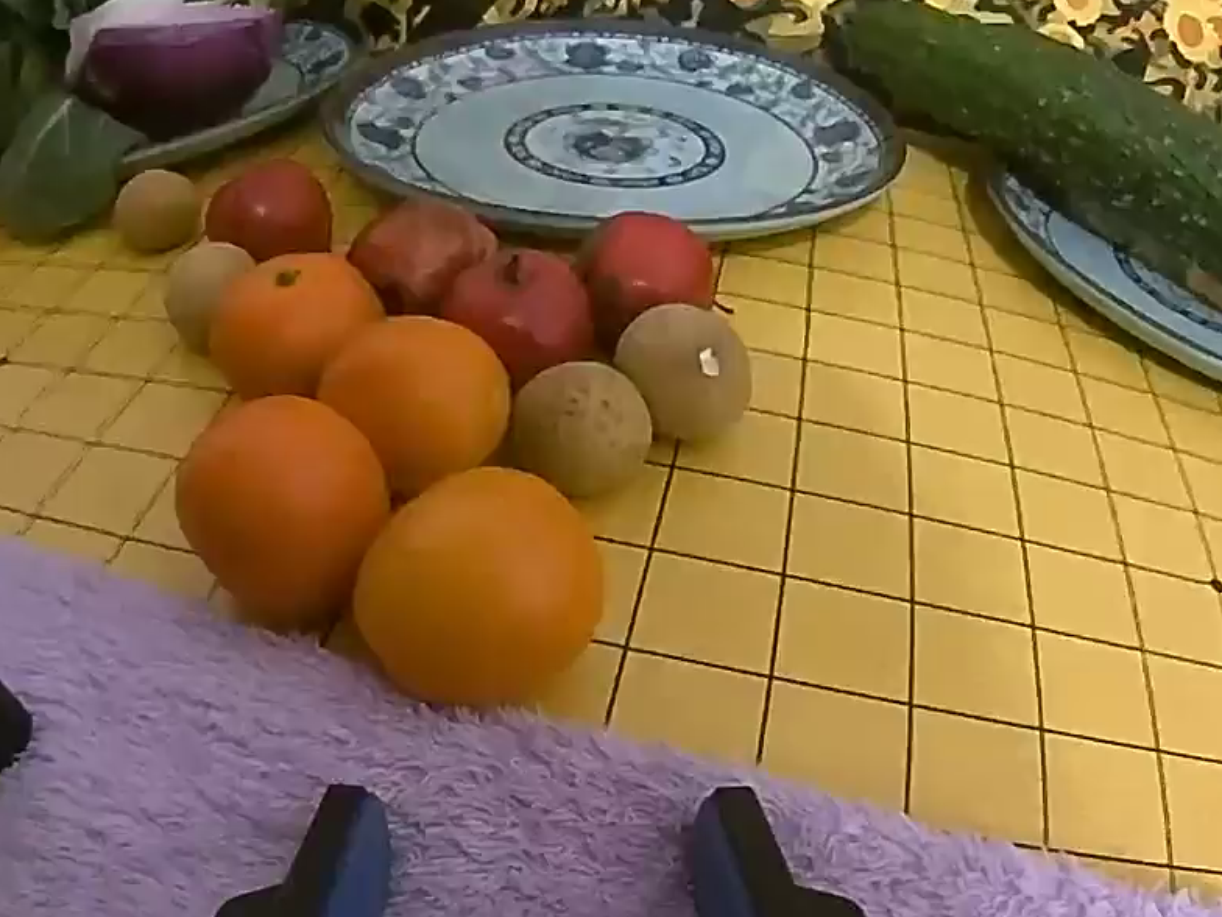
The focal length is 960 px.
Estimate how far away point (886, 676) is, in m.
0.151
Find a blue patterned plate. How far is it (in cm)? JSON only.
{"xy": [314, 55], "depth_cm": 33.2}
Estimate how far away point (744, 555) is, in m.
0.169
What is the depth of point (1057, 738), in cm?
14.3
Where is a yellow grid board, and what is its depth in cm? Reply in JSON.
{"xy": [1007, 576], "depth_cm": 16.7}
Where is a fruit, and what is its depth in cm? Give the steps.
Position in the image: (479, 598)
Edge pixels: (391, 679), (568, 502)
Size in pixels = sqrt((568 - 391)^2 + (679 - 502)^2) = 250 px
Physical size: about 3.6 cm
Depth = focal length * physical size / size in pixels = 960 * 3.6 / 250 = 13.8 cm
